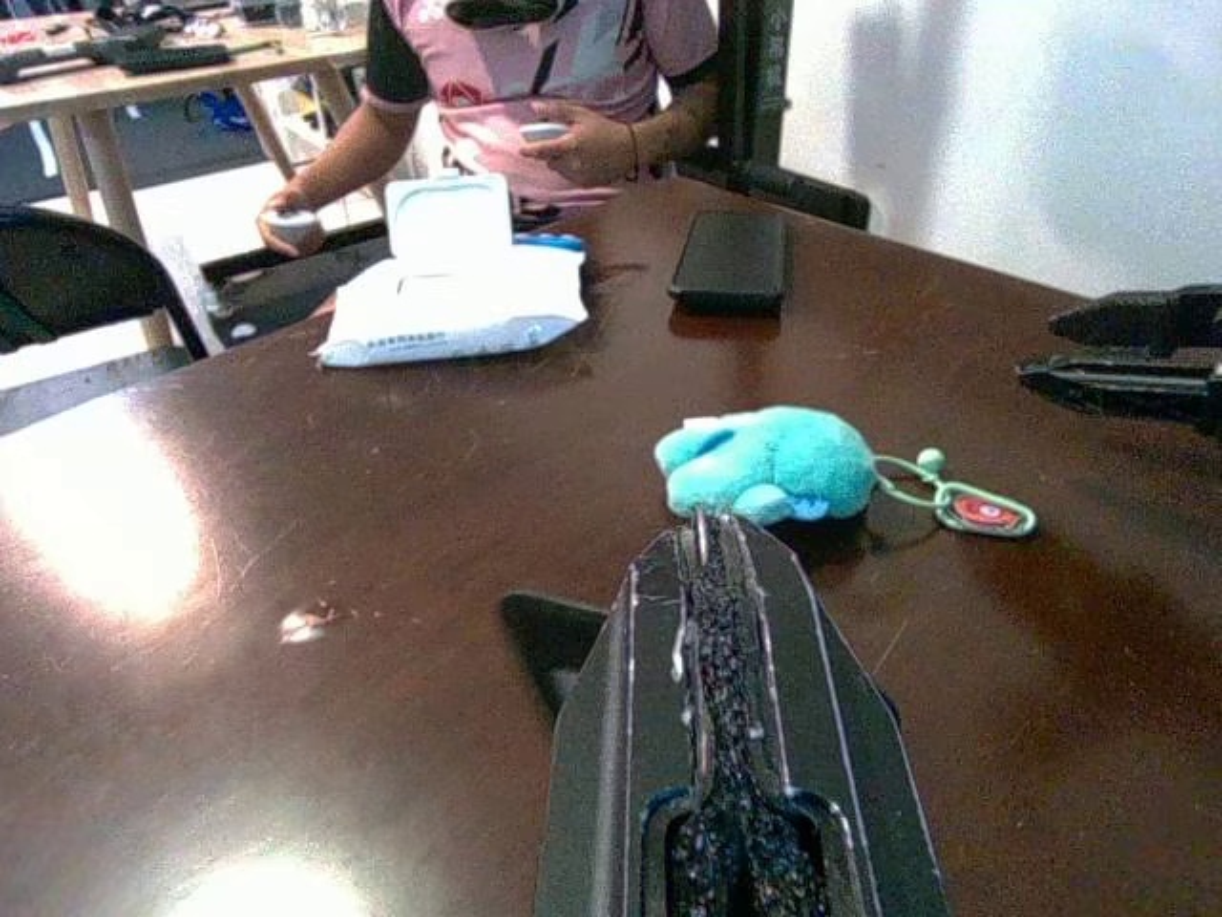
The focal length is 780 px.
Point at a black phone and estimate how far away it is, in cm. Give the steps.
Pixel: (732, 262)
Opposite edges: (679, 260), (784, 265)
Size in pixels = sqrt((784 - 679)^2 + (265 - 260)^2) = 105 px
True size ≈ 7.3 cm
Depth = focal length * true size / size in pixels = 780 * 7.3 / 105 = 54.2 cm
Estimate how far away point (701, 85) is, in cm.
100.9
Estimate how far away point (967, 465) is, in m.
0.38
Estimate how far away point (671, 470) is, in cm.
36.1
